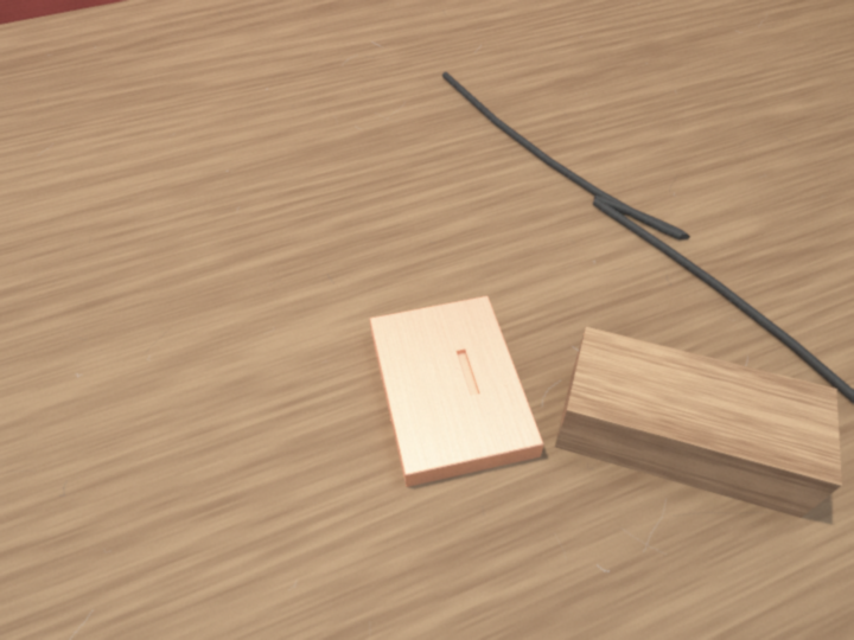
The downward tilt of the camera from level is 53°.
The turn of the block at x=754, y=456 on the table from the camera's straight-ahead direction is 71°.
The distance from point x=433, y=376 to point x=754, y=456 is 0.13 metres.
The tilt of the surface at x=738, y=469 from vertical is 0°.
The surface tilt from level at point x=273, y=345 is 0°.
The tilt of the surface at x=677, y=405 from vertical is 90°.
